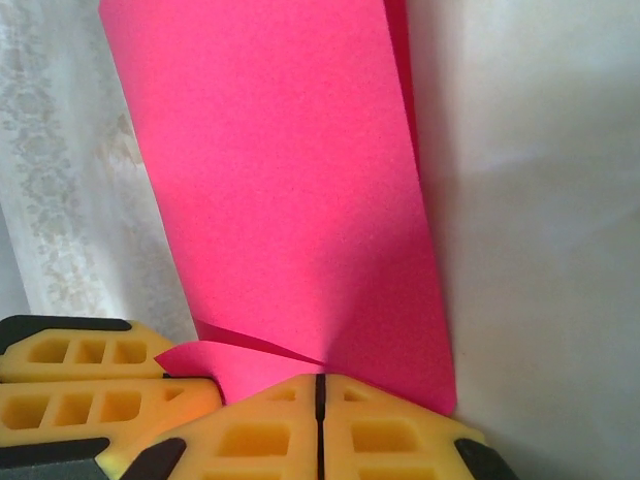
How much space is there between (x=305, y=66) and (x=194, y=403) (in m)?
0.10

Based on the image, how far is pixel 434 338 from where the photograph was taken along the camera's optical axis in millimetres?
70

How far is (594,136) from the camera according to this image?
1.86 inches

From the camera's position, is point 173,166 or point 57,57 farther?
point 57,57

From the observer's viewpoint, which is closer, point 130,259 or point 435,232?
point 435,232

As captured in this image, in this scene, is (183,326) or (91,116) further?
(91,116)

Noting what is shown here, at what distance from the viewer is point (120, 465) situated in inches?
3.95

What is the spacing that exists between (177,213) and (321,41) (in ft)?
0.26

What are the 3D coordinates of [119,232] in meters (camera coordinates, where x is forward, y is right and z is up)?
(0.185, -0.092, 0.003)

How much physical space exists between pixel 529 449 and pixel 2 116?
17.69 inches

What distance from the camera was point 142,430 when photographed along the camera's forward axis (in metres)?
0.11

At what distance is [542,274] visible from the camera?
2.16 inches

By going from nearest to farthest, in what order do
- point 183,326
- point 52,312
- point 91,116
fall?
point 183,326, point 91,116, point 52,312

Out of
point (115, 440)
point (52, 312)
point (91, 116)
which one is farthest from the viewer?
point (52, 312)

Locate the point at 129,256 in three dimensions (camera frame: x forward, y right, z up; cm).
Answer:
(18.2, -8.6, -0.7)

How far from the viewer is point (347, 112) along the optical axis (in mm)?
71

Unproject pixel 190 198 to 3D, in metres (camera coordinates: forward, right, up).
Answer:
(0.119, -0.038, 0.012)

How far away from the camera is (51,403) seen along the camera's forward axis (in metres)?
0.11

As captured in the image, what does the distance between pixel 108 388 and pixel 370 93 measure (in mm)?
107

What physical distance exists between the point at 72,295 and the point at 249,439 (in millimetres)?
288

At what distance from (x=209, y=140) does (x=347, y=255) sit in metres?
0.05

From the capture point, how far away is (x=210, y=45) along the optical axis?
0.09m

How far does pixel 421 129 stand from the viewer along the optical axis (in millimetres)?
63
